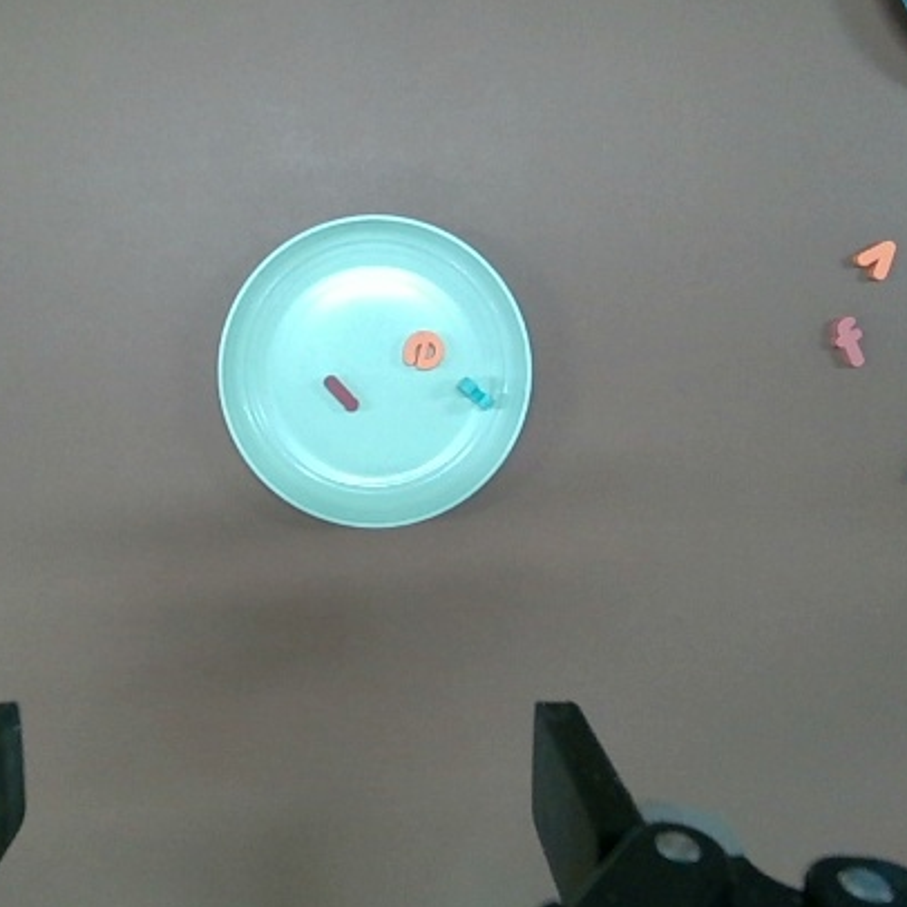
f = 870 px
Prompt: For alignment with the green plate at pixel [331, 307], how should the TCP move sideways and vertically in the tool frame, in centimeters?
Response: Roughly 0.7 centimeters to the right and 8.3 centimeters up.

Prompt: How far is the green plate at pixel [331, 307] beyond where the jaws currently end, along the gripper axis, in centimeters?
Response: 40.3 centimeters forward.

